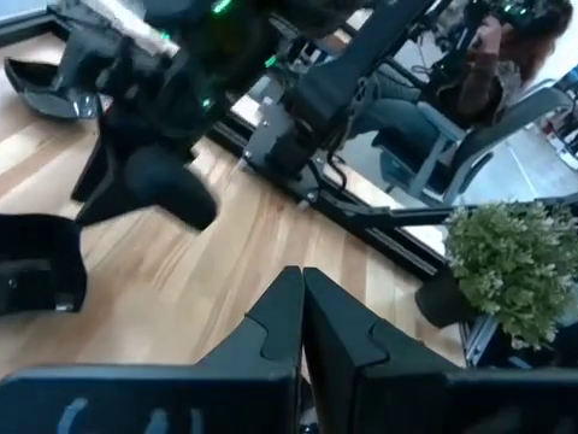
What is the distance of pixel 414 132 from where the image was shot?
1.940m

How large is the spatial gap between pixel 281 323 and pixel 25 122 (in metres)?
0.441

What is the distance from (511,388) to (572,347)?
2.641ft

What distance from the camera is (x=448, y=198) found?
204.9cm

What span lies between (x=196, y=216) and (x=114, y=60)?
4.30 inches

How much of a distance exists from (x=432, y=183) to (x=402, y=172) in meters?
0.164

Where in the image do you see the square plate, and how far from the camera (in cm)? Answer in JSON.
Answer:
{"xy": [10, 265], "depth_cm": 29.4}

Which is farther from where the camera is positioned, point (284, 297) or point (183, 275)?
point (183, 275)

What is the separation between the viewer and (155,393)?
34 millimetres

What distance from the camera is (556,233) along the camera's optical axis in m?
0.462

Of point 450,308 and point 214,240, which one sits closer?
point 214,240

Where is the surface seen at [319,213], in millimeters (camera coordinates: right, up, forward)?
(46, 5, 596)

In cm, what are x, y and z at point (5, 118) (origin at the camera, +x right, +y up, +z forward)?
(-29.0, 10.1, 38.3)

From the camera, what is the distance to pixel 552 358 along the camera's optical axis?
67.8cm

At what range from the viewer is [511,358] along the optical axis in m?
0.676

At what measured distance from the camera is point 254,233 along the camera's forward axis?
48.7 cm

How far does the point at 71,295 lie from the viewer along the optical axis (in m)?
0.289

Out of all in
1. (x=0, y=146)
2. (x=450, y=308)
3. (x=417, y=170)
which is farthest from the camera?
(x=417, y=170)
